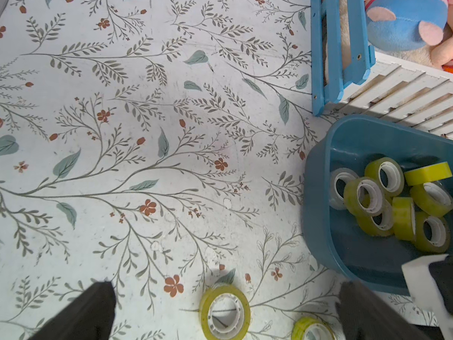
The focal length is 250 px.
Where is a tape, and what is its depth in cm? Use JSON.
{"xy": [225, 311], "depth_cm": 24.9}
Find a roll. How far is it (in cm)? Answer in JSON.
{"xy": [433, 199], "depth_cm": 32.8}
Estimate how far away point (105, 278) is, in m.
0.23
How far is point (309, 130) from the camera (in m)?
0.33
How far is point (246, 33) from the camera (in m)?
0.35
